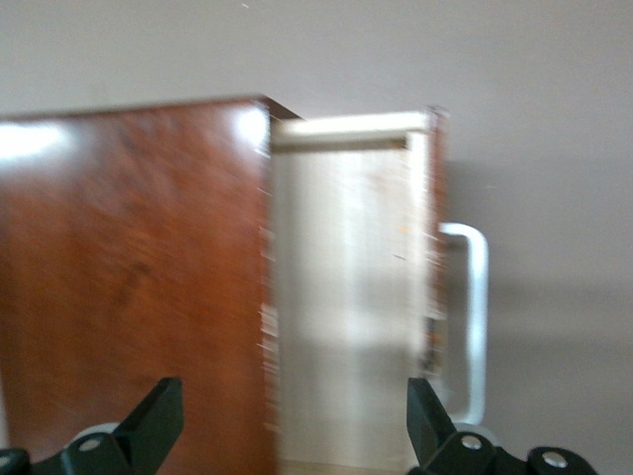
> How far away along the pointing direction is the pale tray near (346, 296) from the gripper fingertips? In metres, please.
around 0.155 metres
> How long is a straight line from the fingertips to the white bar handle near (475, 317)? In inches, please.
around 12.8 inches
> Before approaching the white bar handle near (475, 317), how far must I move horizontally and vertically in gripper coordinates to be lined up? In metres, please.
right by 0.185 metres; down by 0.046 metres
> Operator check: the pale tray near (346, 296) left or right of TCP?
right
